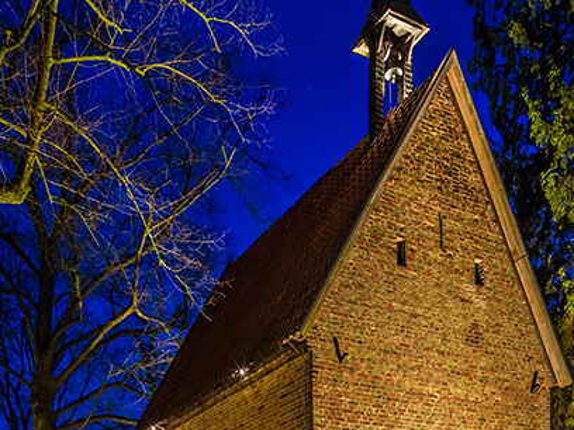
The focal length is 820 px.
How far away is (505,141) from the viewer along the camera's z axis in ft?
66.3

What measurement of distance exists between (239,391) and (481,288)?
497 cm

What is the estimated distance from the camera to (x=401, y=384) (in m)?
14.0

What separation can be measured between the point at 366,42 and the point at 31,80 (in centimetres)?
978

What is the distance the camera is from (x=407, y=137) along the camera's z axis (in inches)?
590

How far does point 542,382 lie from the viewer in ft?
52.0

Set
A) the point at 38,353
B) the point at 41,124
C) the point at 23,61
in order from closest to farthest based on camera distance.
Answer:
the point at 41,124, the point at 23,61, the point at 38,353

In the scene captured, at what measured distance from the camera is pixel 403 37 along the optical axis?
727 inches

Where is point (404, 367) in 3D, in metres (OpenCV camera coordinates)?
(2.02, 2.65, 14.14)

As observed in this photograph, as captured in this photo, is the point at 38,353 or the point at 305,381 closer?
the point at 305,381

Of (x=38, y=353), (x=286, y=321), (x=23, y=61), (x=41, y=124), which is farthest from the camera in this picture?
(x=38, y=353)

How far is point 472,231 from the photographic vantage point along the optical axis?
1577 cm

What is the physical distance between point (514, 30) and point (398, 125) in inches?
182

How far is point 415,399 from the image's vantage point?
14.1m

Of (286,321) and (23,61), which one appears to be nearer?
(23,61)

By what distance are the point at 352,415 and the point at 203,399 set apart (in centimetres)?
436

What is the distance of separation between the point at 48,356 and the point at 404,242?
11.6 metres

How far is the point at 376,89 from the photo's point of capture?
18.3 m

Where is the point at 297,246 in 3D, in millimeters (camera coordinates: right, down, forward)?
(203, 671, 16825)

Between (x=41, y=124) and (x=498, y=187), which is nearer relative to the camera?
(x=41, y=124)

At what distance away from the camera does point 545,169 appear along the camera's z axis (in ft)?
61.7

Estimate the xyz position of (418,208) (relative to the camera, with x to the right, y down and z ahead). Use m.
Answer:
(2.36, -0.08, 15.12)

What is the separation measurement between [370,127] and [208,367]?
620cm
